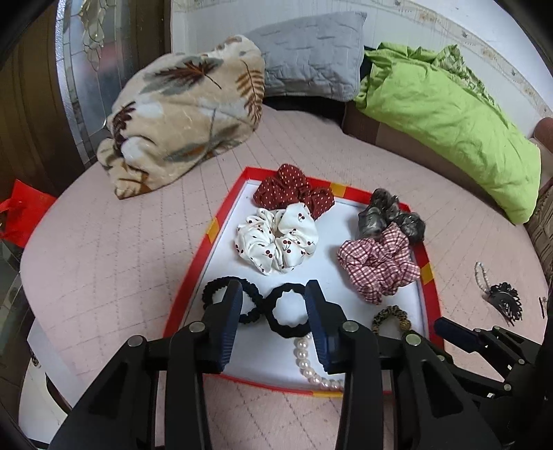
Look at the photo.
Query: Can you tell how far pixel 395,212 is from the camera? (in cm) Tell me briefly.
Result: In camera coordinates, pixel 395,212 has a depth of 23.2 cm.
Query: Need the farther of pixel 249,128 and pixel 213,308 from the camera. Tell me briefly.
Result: Checking pixel 249,128 against pixel 213,308, the farther from the camera turns out to be pixel 249,128.
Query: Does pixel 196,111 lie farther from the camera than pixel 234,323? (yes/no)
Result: yes
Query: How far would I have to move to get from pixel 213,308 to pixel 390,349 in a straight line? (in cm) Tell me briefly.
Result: Pixel 390,349 lies at a distance from pixel 213,308 of about 8.0 cm.
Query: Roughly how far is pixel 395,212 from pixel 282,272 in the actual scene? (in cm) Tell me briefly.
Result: Between pixel 395,212 and pixel 282,272, the distance is 15.6 cm.
